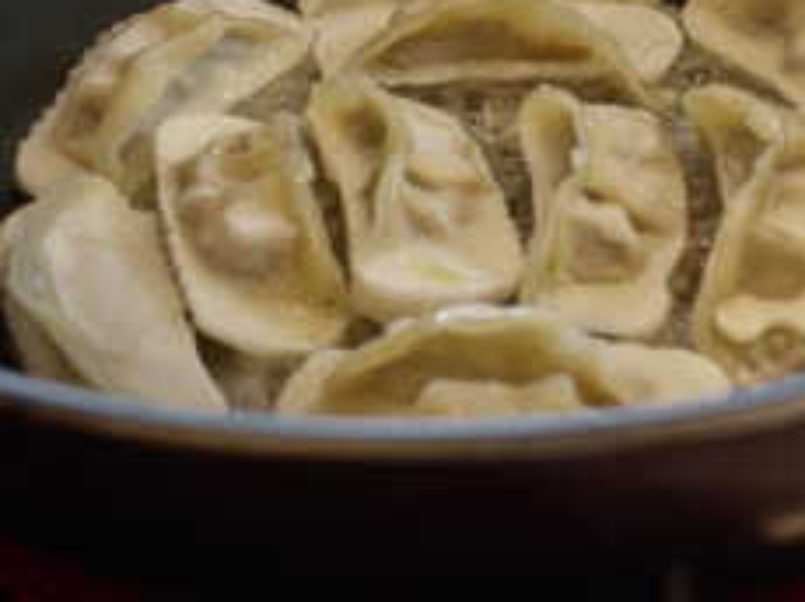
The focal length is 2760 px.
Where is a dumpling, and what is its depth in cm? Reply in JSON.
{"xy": [495, 369], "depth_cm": 55.4}
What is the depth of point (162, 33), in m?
0.70
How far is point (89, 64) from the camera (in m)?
0.69
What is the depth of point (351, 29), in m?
0.72
